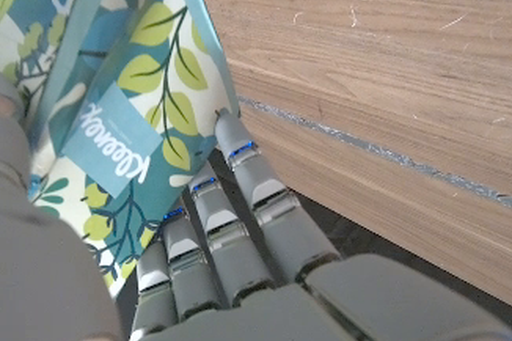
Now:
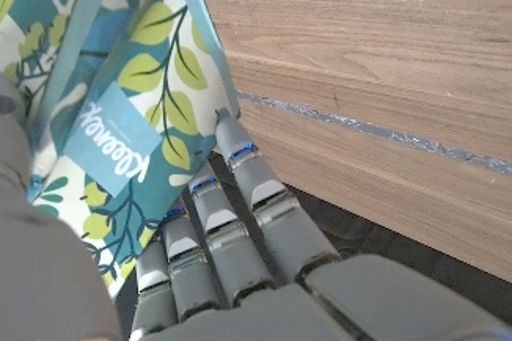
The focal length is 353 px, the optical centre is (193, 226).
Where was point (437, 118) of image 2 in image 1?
[406, 136]
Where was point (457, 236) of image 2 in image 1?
[429, 241]
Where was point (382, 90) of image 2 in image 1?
[359, 107]
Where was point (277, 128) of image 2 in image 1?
[269, 130]
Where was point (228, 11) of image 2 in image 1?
[225, 23]
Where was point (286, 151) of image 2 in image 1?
[280, 153]
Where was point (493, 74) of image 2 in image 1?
[450, 104]
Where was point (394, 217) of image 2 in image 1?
[375, 220]
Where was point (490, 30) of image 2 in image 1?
[445, 68]
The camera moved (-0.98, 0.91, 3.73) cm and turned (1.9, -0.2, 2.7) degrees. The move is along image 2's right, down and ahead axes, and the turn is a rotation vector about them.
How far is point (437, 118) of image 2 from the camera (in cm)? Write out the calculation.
Same point in image 1: (406, 136)
Lens distortion: small, but non-square pixels can throw off triangulation
Estimated depth ≈ 33.1 cm
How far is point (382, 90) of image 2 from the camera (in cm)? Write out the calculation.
Same point in image 1: (359, 107)
Lens distortion: small, but non-square pixels can throw off triangulation
Estimated depth ≈ 34.6 cm
